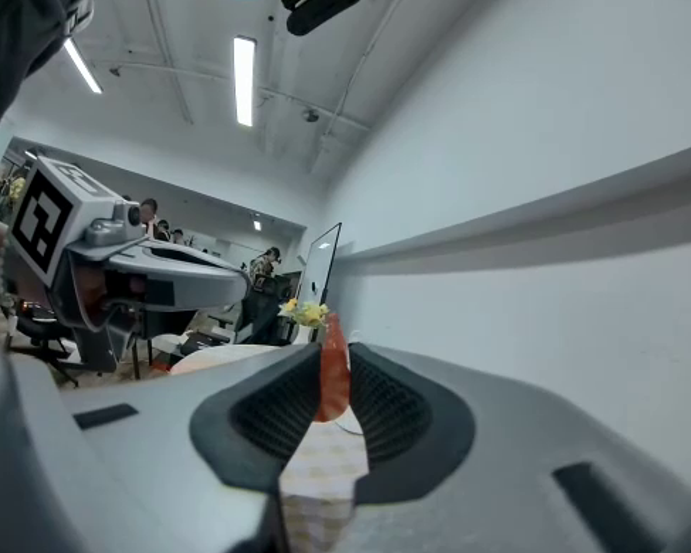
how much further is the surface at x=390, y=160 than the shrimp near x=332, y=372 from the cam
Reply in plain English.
by 4.4 ft
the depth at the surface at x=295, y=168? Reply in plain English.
Its depth is about 11.1 ft.
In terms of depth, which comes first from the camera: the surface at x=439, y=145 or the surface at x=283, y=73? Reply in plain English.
The surface at x=439, y=145.
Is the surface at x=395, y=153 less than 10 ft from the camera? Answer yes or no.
yes
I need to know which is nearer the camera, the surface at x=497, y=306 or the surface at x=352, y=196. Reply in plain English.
The surface at x=497, y=306 is nearer the lens.
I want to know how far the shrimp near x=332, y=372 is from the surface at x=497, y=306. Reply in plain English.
Roughly 2.7 ft.
